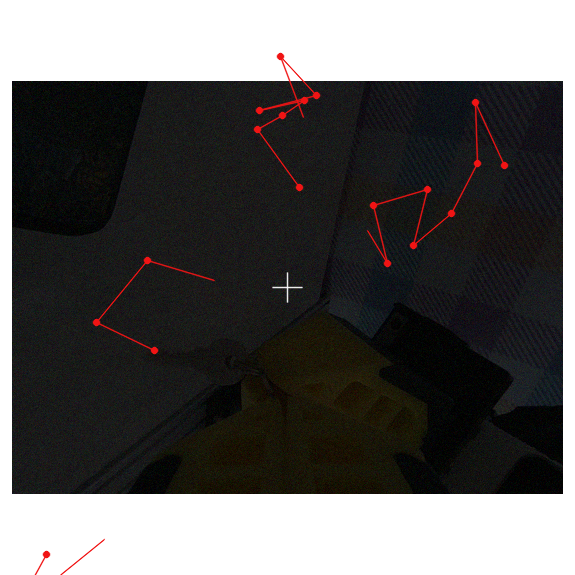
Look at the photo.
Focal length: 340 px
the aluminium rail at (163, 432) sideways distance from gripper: 13.7 centimetres to the left
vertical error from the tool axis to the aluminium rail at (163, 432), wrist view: 24.4 centimetres down
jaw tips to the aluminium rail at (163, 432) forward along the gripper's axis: 20.5 centimetres
